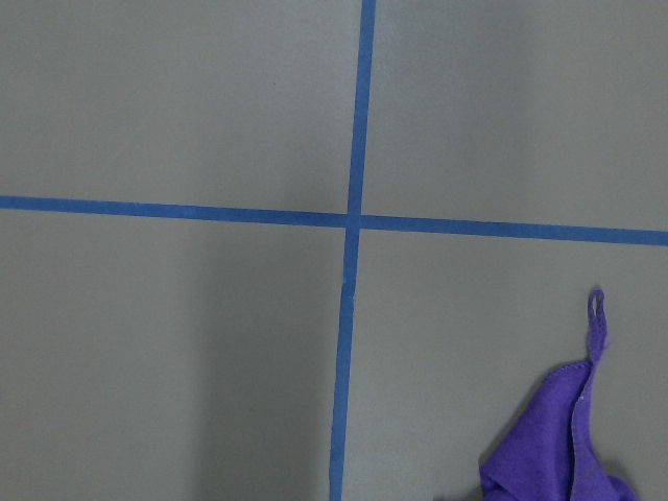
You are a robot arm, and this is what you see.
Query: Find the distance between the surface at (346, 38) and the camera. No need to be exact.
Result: 0.35 meters
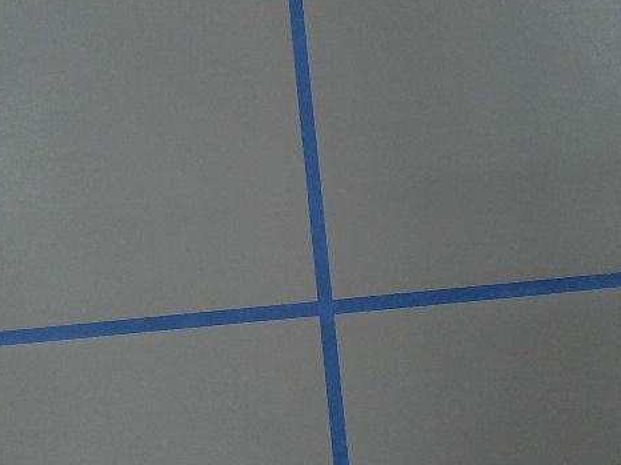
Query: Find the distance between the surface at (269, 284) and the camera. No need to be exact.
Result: 0.42 meters
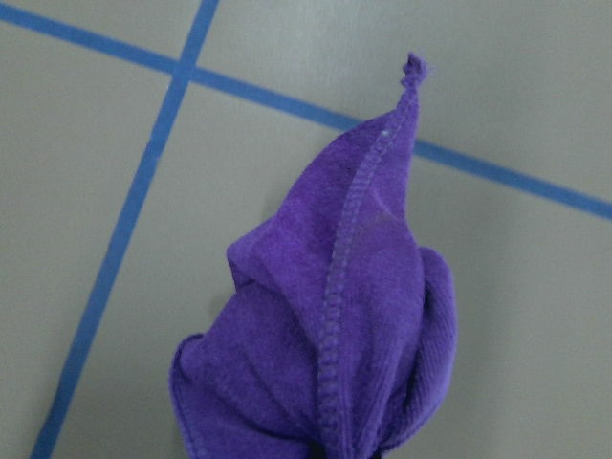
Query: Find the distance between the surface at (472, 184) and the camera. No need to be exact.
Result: 0.26 meters
